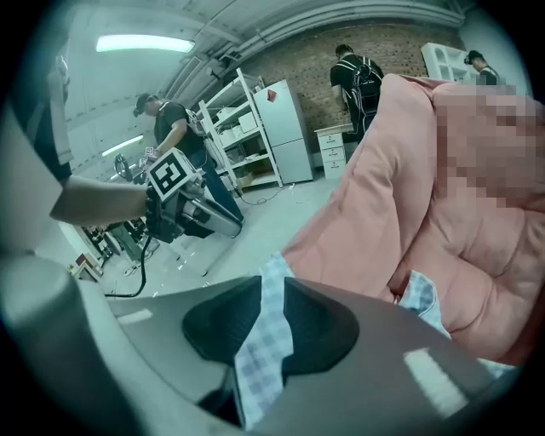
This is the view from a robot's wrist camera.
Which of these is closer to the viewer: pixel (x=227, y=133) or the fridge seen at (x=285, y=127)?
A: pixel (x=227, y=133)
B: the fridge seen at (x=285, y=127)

B

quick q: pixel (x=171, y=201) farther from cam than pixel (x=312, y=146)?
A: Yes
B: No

B

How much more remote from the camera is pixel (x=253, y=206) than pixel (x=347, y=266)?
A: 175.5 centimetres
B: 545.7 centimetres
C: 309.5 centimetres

A

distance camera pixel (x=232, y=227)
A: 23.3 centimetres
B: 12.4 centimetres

A

